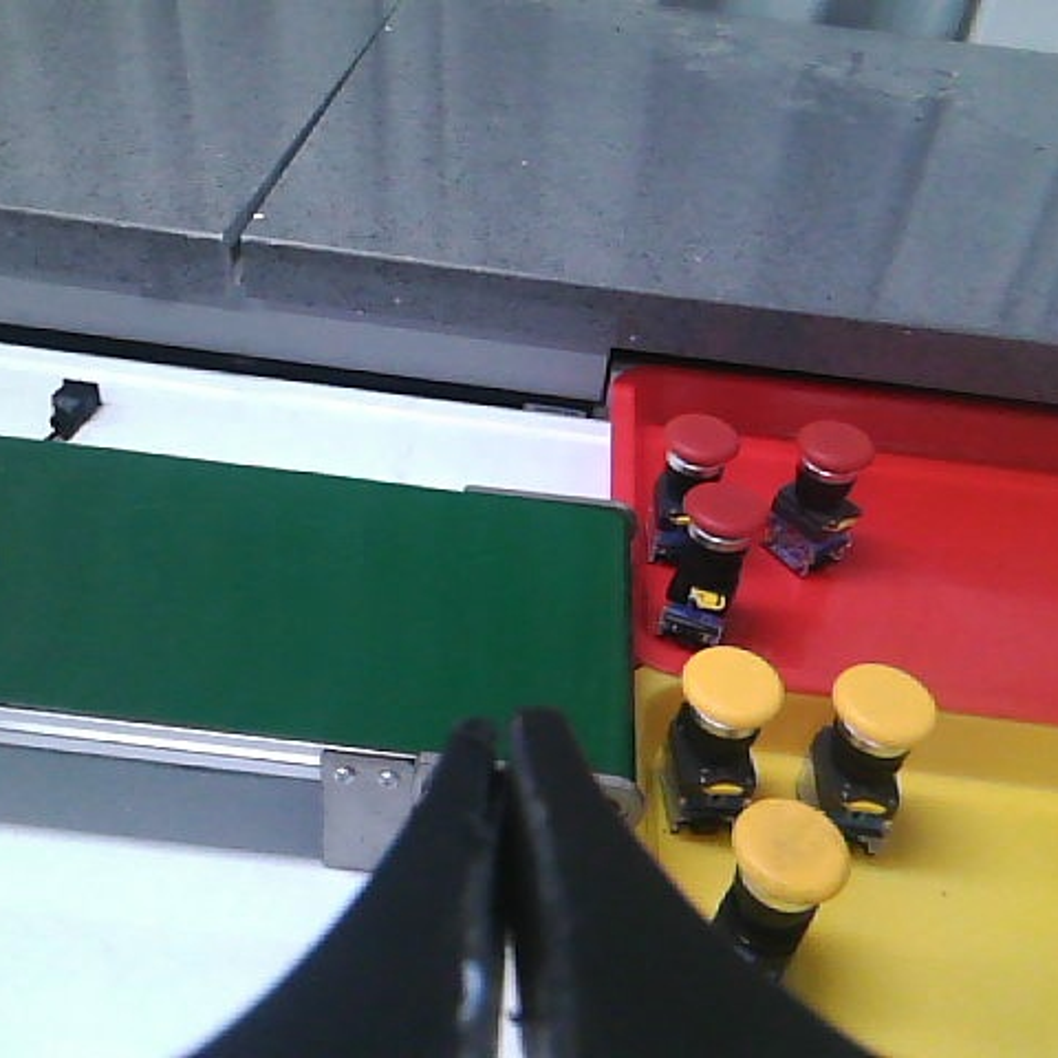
Prompt: For a two-finger grasp, how wide is the yellow button at pixel x=732, y=684?
A: 16 millimetres
B: 35 millimetres
Response: B: 35 millimetres

Prompt: Estimate the distance between the camera and the red tray at pixel x=1026, y=567.
A: 319 millimetres
B: 589 millimetres
C: 94 millimetres
D: 173 millimetres
Response: B: 589 millimetres

Prompt: Which of the yellow button at pixel x=732, y=684 and the red button at pixel x=704, y=441 is at the front, depth-wise?
A: the yellow button
B: the red button
Response: A: the yellow button

